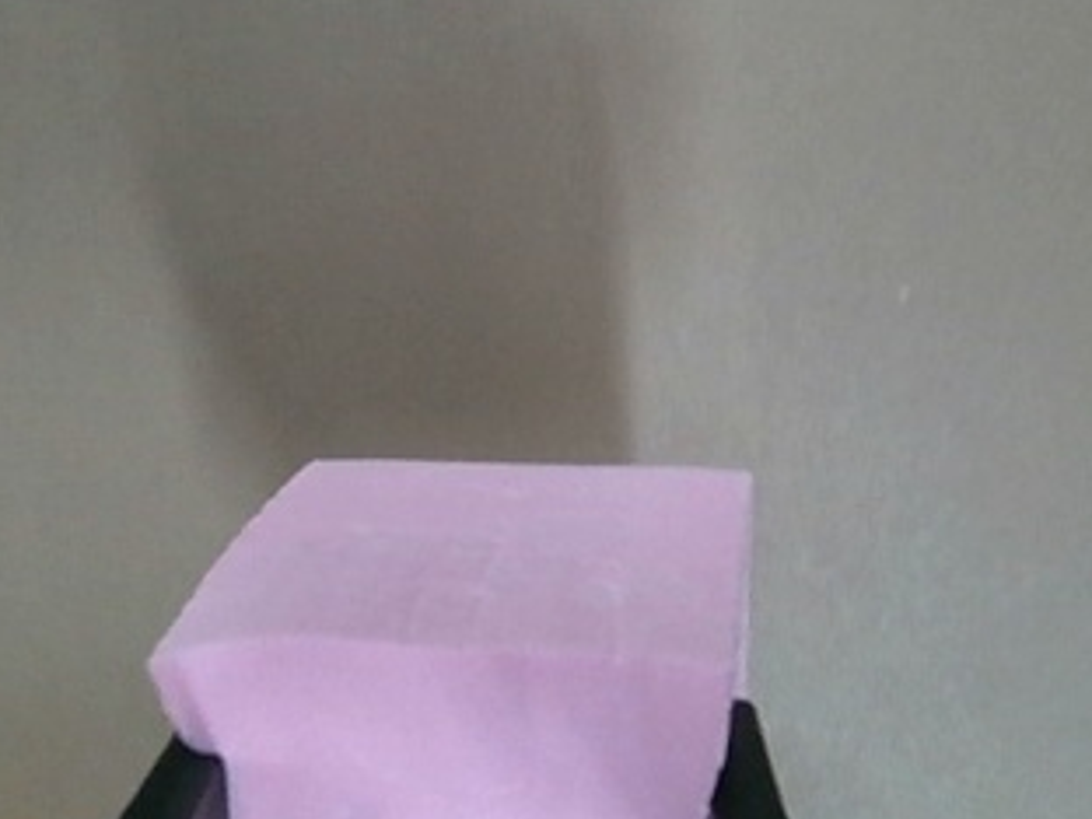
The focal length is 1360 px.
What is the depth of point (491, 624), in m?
0.14
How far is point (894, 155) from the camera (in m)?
0.24
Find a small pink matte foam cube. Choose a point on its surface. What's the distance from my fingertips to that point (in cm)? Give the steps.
Where the fingertips would meet: at (471, 818), depth ~ 16.4 cm
Small pink matte foam cube: at (456, 677), depth ~ 13.1 cm
Forward = object depth - fingertip depth = 13.1 - 16.4 = -3.3 cm
Right of the fingertips ~ 0.1 cm
Down from the fingertips ~ -2.6 cm
Distance = sqrt(forward**2 + right**2 + down**2) = sqrt((-3.3)**2 + 0.1**2 + (-2.6)**2) = 4.2 cm
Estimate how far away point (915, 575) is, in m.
0.25
